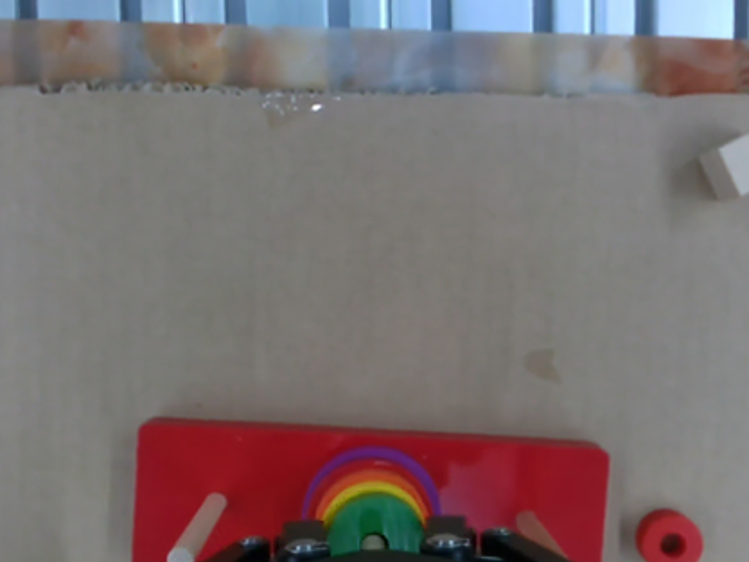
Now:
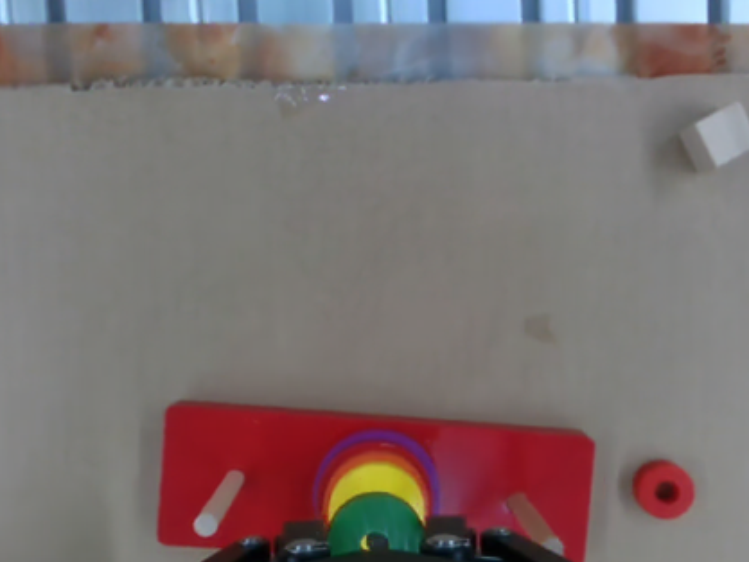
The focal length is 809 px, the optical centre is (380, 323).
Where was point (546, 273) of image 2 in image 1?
[552, 305]
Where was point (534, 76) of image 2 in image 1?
[544, 91]
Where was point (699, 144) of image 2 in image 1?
[721, 170]
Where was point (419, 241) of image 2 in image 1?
[415, 266]
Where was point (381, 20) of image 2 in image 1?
[381, 26]
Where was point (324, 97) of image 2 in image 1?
[316, 107]
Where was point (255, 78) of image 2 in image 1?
[242, 84]
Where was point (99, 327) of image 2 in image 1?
[64, 351]
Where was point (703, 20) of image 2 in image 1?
[728, 35]
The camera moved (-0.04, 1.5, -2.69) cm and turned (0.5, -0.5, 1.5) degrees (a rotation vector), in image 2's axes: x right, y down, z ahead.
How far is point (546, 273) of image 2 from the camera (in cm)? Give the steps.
Match in image 1: (552, 305)
Lens distortion: small
Without the rotation = (552, 305) rotated by (-0.5, 0.5, -1.5) degrees = (559, 307)
Parallax in y = 307 - 273 = 34 px
Pixels from centre = 307 - 323 = -16 px
Depth = (focal length · move down - pixels from centre · move ahead) / parallax = (809 · 1.5 - (-16) · (-2.69)) / 34 = (1213.5 - 43.04) / 34 = 1170.46 / 34 = 34.4 cm
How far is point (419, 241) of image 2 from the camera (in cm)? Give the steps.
Match in image 1: (415, 266)
Lens distortion: small
Without the rotation = (415, 266) rotated by (-0.5, 0.5, -1.5) degrees = (421, 272)
Parallax in y = 272 - 241 = 31 px
Pixels from centre = 272 - 323 = -51 px
Depth = (focal length · move down - pixels from centre · move ahead) / parallax = (809 · 1.5 - (-51) · (-2.69)) / 31 = (1213.5 - 137.19) / 31 = 1076.31 / 31 = 34.7 cm
